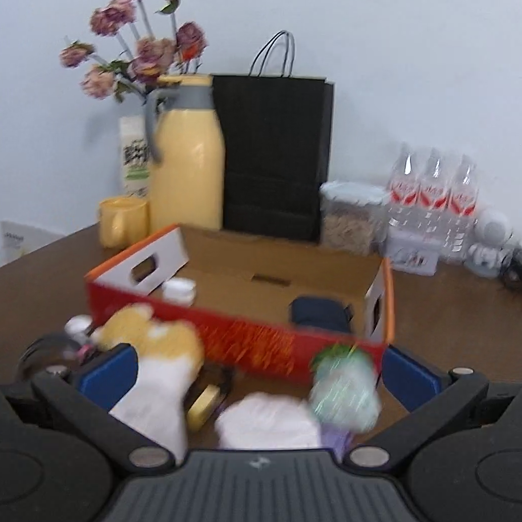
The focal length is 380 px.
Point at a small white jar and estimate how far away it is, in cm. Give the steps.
Location: (180, 290)
Edge pixels: (161, 287), (195, 294)
Apparent size = √((195 - 161)² + (294 - 287)²) = 35 px
True size ≈ 4.6 cm
Distance = focal length × true size / apparent size = 380 × 4.6 / 35 = 49.9 cm
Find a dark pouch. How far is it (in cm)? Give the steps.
Location: (319, 312)
Edge pixels: (289, 310), (351, 317)
Apparent size = √((351 - 289)² + (317 - 310)²) = 62 px
True size ≈ 7.6 cm
Distance = focal length × true size / apparent size = 380 × 7.6 / 62 = 46.6 cm
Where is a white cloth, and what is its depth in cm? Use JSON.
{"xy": [265, 418], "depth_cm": 28.5}
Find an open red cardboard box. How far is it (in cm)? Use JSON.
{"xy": [250, 337], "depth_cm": 35.0}
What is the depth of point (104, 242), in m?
0.665
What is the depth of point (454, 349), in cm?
43.2
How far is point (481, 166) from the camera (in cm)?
67.0
